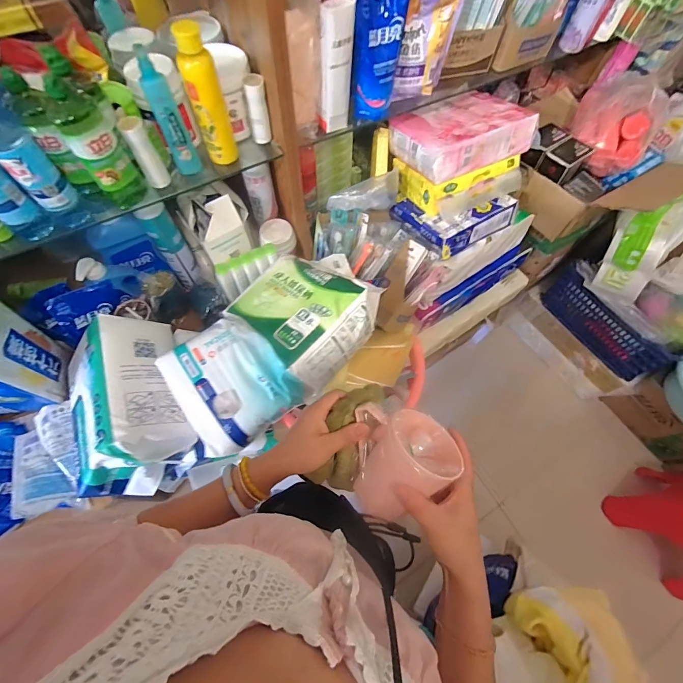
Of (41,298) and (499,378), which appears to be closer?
(41,298)

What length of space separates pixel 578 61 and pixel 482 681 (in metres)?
1.722

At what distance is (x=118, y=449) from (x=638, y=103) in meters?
1.494

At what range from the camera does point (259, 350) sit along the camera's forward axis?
0.674m

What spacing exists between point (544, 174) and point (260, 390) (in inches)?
39.12

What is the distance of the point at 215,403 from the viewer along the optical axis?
651 millimetres

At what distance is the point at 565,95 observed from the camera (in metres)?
1.111

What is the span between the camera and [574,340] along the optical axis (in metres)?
1.397

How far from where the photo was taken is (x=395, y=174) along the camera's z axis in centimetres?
90.1

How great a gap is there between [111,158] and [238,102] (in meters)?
0.263

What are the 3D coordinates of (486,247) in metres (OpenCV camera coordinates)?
(0.426, -0.278, 0.995)

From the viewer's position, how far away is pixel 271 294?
745 mm

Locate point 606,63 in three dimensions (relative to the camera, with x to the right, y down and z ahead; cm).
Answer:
(83.8, -87.8, 106.7)

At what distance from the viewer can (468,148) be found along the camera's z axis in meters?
0.804

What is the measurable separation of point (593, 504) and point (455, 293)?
1.083 m

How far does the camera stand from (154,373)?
718 mm

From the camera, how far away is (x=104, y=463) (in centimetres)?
63.5

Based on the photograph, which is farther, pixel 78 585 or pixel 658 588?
pixel 658 588

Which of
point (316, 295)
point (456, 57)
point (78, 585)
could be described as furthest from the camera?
point (456, 57)

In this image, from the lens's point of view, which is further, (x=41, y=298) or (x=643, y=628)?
(x=643, y=628)

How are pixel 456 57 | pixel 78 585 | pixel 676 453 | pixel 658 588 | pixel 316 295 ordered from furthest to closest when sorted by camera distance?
pixel 676 453 > pixel 658 588 > pixel 456 57 > pixel 316 295 > pixel 78 585

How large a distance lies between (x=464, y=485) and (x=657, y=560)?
4.815 ft

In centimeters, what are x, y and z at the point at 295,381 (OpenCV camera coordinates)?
(-9.4, 8.1, 68.8)
